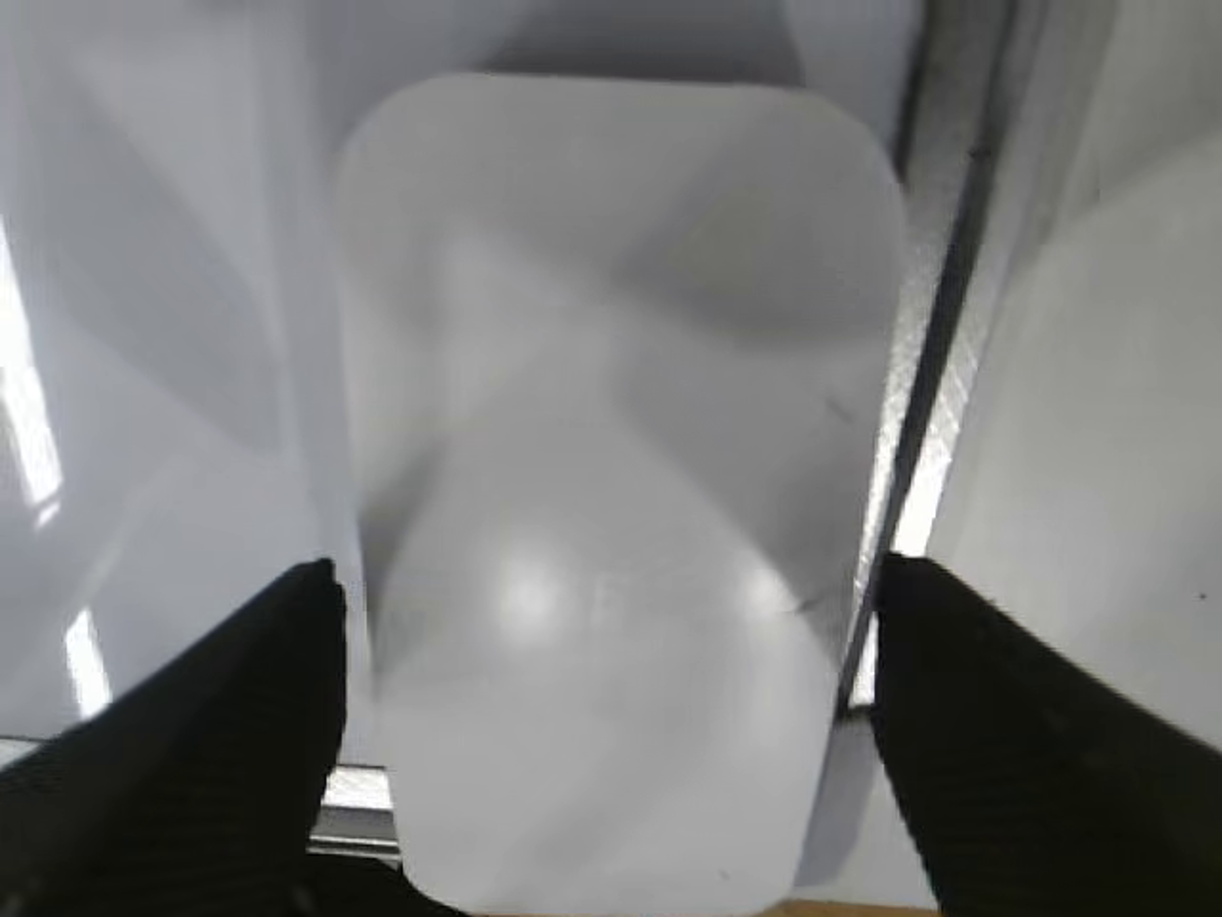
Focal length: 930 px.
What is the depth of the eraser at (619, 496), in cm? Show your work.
Real size ≈ 6.3 cm
Edges: (359, 489), (863, 504)
Size in the image = sqrt((863 - 359)^2 + (504 - 489)^2) = 504 px
Distance = focal length * real size / size in the image = 930 * 6.3 / 504 = 11.6 cm
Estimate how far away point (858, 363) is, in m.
0.109
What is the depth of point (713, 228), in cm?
10.2
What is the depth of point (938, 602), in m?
0.102
